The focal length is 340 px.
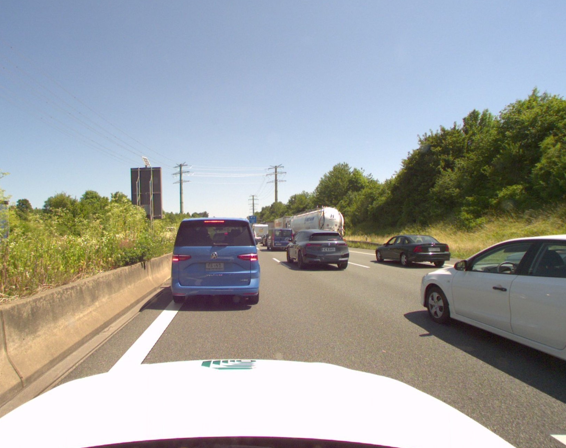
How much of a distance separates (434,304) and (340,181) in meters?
63.6

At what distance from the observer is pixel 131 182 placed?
12930 mm

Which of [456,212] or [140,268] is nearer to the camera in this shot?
[140,268]

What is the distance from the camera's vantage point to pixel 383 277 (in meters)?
12.0

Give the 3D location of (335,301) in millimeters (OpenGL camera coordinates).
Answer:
(1100, -1705, -7777)

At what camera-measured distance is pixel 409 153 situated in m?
41.9

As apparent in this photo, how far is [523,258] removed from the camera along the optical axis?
4630 millimetres

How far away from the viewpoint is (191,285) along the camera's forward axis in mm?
6536

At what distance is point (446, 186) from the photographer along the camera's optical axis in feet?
117

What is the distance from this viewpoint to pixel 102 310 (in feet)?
17.7

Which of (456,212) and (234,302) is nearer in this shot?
(234,302)

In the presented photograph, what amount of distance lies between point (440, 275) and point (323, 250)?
7984 millimetres

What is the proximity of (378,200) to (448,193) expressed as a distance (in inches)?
435

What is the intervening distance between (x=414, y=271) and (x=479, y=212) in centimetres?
1995

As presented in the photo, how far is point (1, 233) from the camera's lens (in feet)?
10.8

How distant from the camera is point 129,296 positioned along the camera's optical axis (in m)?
6.75

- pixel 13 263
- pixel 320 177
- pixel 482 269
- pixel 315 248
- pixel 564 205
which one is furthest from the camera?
pixel 320 177

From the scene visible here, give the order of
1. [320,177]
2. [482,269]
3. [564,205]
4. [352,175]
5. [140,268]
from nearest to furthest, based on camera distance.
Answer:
1. [482,269]
2. [140,268]
3. [564,205]
4. [352,175]
5. [320,177]

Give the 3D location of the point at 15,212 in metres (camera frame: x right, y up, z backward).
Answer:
(-3.11, 0.14, -3.43)

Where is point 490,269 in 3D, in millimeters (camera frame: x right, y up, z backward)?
(2726, -612, -5108)

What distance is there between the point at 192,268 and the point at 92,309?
2.05 meters

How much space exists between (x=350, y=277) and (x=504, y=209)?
73.3 ft

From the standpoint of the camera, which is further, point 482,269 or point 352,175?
point 352,175
